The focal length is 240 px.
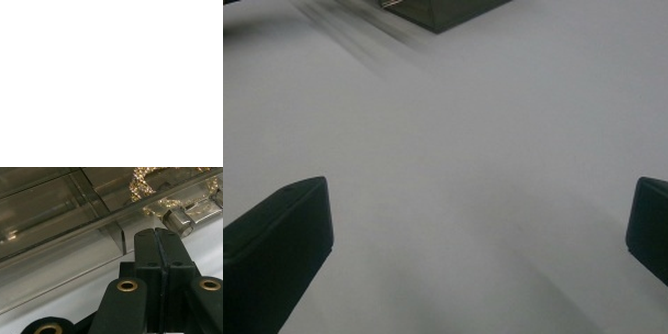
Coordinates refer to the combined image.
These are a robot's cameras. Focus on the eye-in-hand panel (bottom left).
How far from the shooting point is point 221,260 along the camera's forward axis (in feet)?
0.48

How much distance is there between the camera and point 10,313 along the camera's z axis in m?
0.14

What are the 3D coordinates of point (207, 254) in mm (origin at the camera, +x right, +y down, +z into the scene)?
(63, 2, 150)

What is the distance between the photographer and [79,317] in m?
0.14

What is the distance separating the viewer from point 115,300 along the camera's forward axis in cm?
6.8

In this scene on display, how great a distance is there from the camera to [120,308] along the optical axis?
6.5cm

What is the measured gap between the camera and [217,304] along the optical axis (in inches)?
2.51

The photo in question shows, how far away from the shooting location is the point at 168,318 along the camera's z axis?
0.270 feet

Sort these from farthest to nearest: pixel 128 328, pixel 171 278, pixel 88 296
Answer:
pixel 88 296 > pixel 171 278 > pixel 128 328

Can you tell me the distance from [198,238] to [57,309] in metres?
0.10

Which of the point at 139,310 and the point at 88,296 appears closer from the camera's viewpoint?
the point at 139,310

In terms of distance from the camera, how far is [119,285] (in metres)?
0.07

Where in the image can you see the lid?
[162, 169]

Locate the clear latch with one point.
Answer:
(201, 210)

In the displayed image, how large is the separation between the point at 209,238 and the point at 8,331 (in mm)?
136

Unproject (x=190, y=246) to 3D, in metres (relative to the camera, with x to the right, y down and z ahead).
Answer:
(0.053, -0.003, 0.154)

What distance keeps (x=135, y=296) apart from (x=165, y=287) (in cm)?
1.6

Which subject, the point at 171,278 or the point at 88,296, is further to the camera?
the point at 88,296

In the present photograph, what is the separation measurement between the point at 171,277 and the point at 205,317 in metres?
0.02
